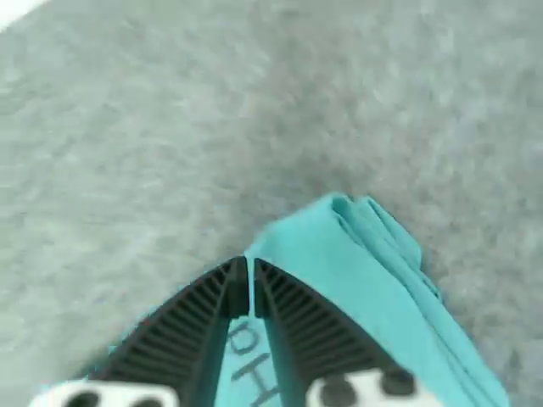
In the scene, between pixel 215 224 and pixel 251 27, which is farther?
pixel 251 27

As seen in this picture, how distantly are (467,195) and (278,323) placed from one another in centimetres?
13.5

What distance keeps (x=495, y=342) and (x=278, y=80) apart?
16.7cm

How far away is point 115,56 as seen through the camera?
22.4 cm

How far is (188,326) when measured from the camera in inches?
3.86

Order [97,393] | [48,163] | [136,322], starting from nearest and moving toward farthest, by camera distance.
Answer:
1. [97,393]
2. [136,322]
3. [48,163]

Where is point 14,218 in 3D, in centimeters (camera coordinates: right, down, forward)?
(-13.6, 0.8, 20.5)

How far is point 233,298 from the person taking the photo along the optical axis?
0.120 meters

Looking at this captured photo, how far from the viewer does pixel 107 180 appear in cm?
20.6

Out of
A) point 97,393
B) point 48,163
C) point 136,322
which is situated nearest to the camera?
point 97,393

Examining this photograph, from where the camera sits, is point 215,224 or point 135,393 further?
point 215,224

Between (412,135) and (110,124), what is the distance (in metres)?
0.163

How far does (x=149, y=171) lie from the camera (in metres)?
0.205

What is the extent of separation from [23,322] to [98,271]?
0.045 meters

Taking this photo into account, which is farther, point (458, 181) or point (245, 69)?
point (245, 69)

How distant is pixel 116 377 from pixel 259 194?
0.127 m

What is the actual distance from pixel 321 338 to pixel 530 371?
13.5cm

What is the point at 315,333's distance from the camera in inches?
3.73

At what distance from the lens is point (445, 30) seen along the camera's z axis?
0.691 feet

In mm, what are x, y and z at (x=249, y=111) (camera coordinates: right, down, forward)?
(-11, -51, 209)

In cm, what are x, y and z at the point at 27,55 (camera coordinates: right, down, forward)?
(-14.5, -8.9, 22.9)

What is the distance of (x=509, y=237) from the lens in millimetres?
183

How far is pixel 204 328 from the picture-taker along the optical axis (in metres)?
0.098
